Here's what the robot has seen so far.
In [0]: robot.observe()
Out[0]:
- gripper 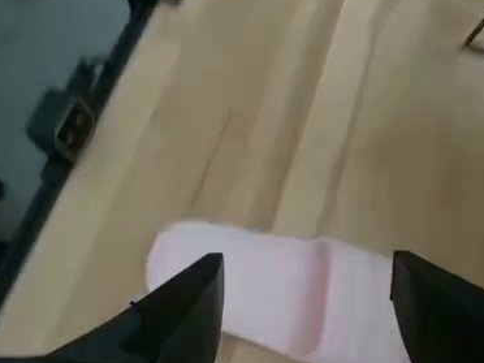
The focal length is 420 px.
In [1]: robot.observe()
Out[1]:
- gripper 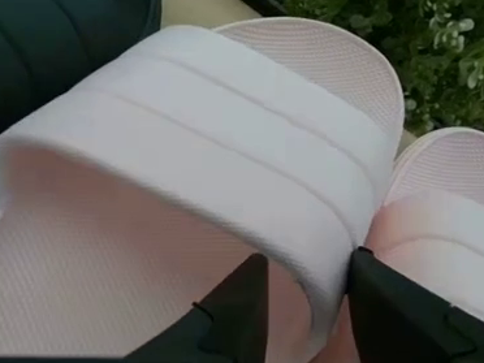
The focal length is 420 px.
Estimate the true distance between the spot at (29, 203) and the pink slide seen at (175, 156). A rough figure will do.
5cm

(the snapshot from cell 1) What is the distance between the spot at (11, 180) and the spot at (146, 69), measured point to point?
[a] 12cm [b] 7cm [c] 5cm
c

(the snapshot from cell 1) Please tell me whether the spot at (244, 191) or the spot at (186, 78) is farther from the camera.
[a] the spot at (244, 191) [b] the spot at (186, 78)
b

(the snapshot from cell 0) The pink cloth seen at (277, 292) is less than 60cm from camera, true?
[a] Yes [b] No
a

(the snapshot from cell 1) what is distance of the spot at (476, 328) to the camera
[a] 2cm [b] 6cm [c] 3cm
b

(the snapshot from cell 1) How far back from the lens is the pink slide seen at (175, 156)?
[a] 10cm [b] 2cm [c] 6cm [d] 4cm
a

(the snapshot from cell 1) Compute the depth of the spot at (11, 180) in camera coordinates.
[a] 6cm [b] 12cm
b

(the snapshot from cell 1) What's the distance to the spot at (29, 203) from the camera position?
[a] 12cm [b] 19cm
a

